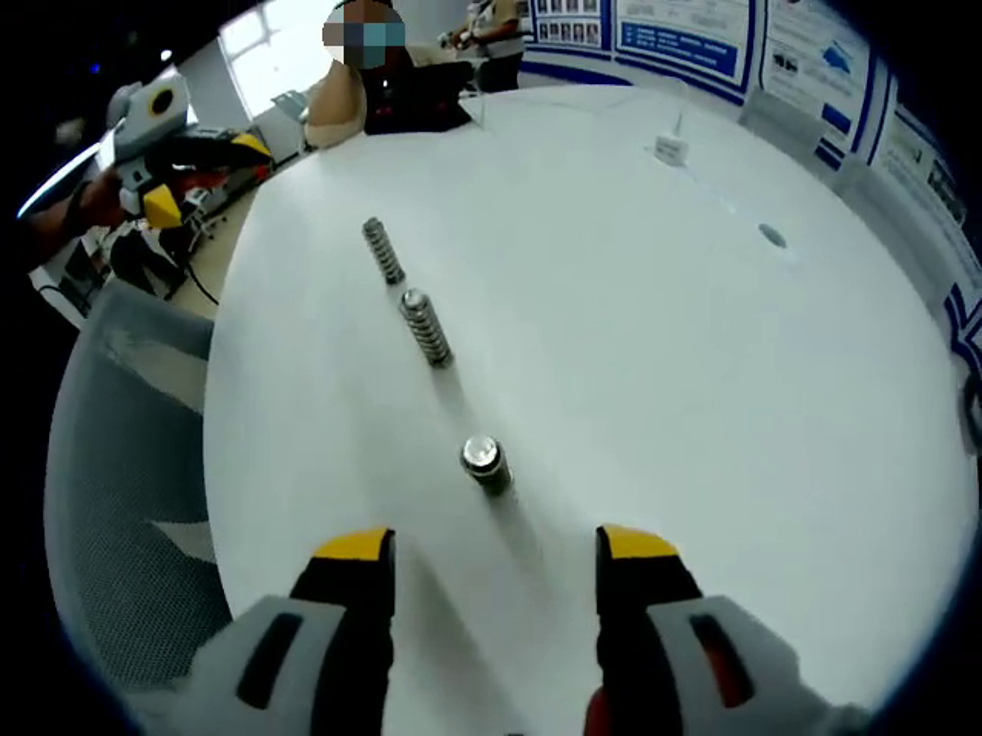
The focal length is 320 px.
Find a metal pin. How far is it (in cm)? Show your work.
Position in the image: (482, 453)
Edges: (474, 478), (502, 449)
Span in pixels = √((502 − 474)² + (478 − 449)²) = 40 px
Real span ≈ 1.4 cm
Distance = focal length × real span ÷ span in pixels = 320 × 1.4 ÷ 40 = 11.2 cm
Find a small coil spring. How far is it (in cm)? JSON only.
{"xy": [373, 230], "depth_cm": 18.6}
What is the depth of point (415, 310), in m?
0.15
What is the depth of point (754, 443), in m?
0.15
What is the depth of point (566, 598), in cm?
12.6
